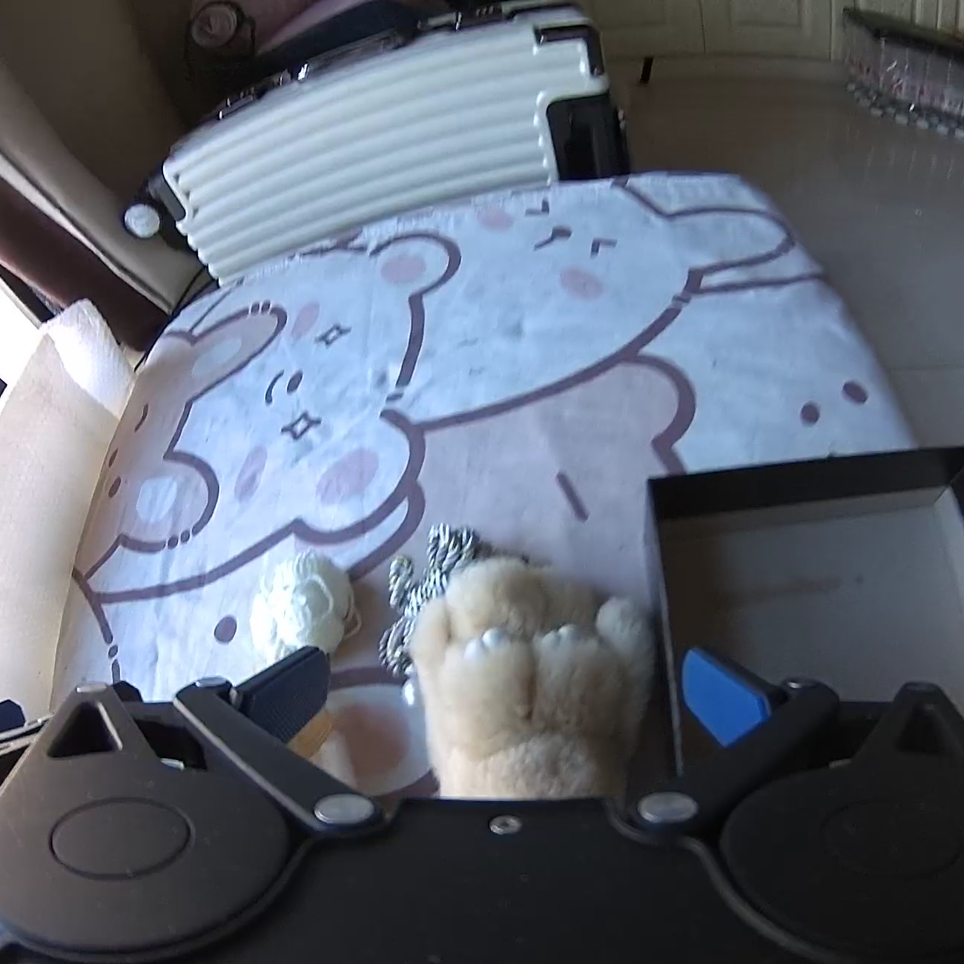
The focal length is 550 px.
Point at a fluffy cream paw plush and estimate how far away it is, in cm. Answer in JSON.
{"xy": [534, 678], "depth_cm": 21.9}
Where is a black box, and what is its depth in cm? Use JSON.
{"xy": [863, 574], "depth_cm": 26.4}
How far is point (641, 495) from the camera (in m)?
0.319
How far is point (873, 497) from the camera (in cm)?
26.5
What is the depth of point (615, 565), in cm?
30.3
